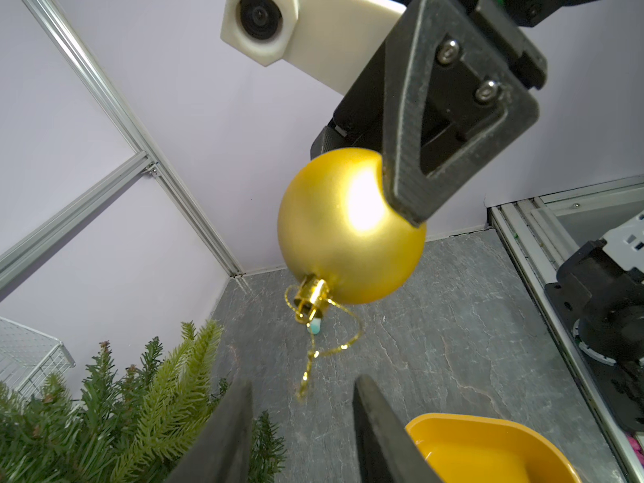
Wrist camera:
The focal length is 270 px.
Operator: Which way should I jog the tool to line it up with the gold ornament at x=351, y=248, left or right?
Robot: right
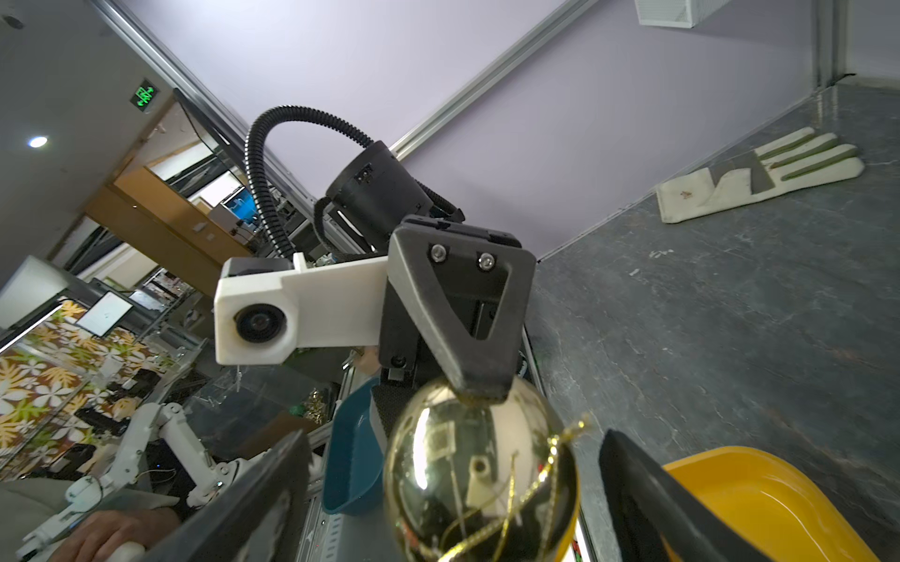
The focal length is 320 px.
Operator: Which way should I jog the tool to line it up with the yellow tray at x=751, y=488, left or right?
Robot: right
